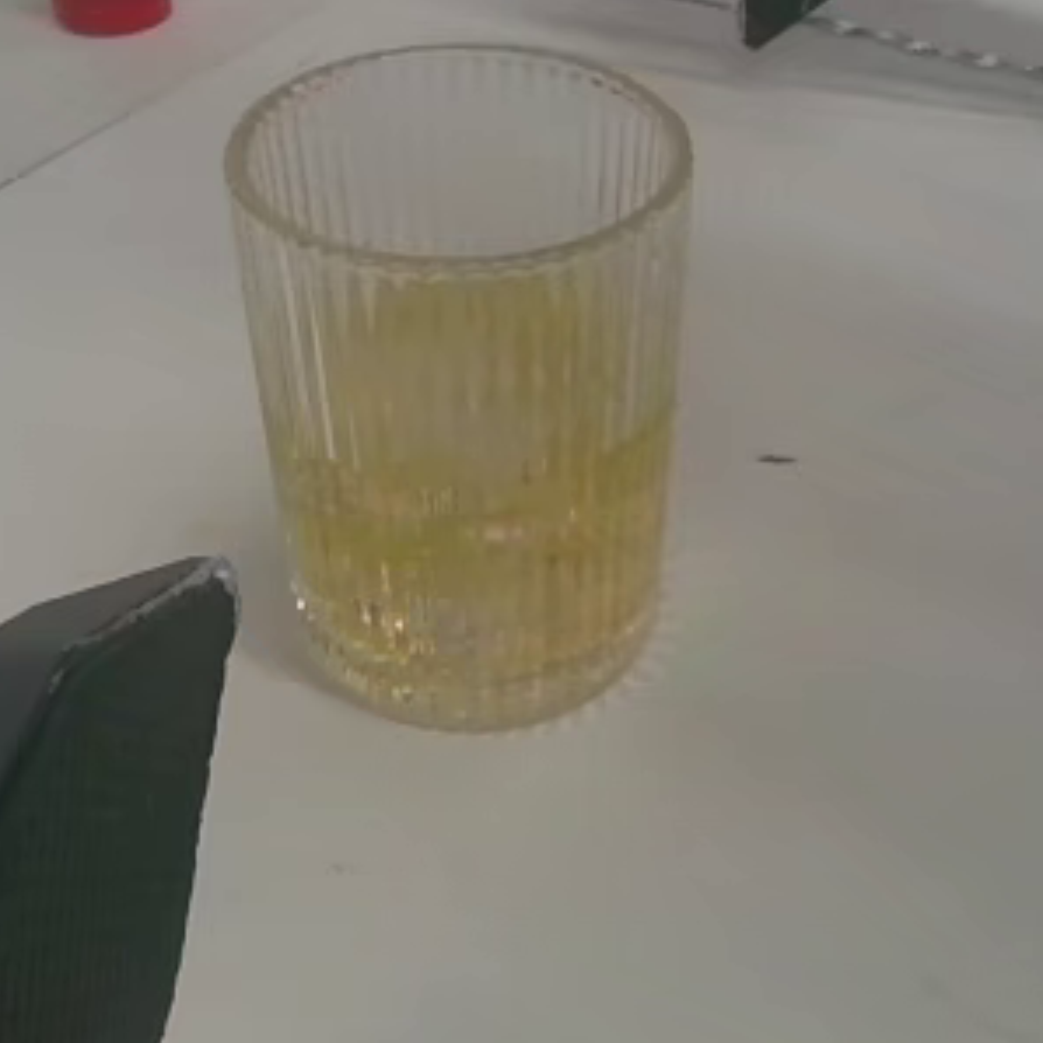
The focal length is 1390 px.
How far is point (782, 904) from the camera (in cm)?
20.2
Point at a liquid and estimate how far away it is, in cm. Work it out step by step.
Location: (481, 484)
Opposite edges: (281, 500), (666, 500)
Size in pixels = 666 - 281 = 385 px
Actual size: about 6.2 cm
Distance from the camera = focal length * actual size / size in pixels = 1390 * 6.2 / 385 = 22.4 cm
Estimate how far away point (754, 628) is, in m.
0.247
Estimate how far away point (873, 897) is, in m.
0.203
